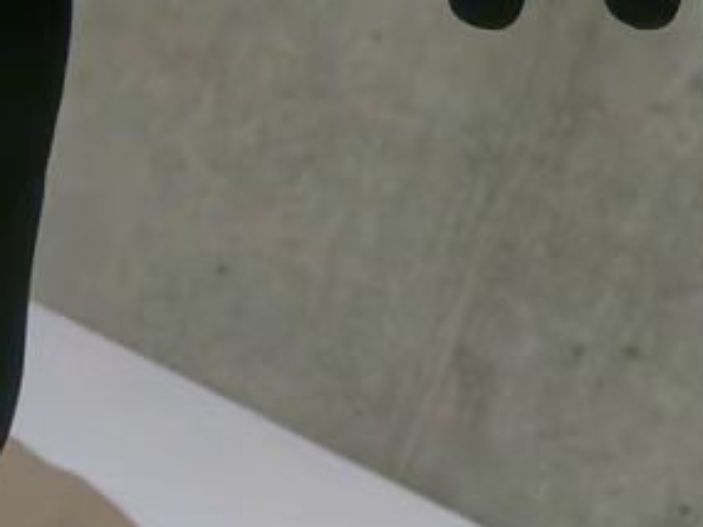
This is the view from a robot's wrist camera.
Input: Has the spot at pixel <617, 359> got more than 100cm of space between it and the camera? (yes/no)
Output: No.
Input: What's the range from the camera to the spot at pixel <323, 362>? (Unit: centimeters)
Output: 79.7
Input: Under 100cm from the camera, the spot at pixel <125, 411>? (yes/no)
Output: Yes.
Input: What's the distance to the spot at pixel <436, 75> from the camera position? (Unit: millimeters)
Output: 753
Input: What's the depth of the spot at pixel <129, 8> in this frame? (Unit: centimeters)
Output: 88.9
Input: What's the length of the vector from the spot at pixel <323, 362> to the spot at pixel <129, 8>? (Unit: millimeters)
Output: 353
